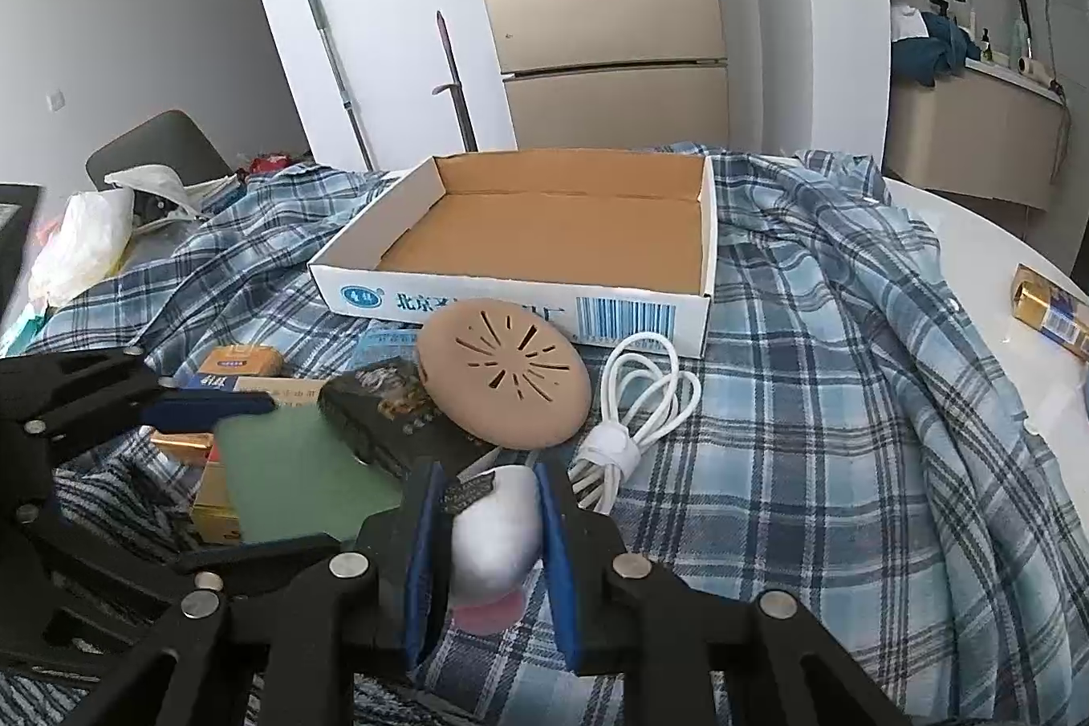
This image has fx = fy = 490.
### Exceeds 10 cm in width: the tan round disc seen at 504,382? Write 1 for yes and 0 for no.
0

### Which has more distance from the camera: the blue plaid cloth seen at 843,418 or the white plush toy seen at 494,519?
blue plaid cloth

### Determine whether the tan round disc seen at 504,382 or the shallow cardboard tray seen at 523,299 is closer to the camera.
tan round disc

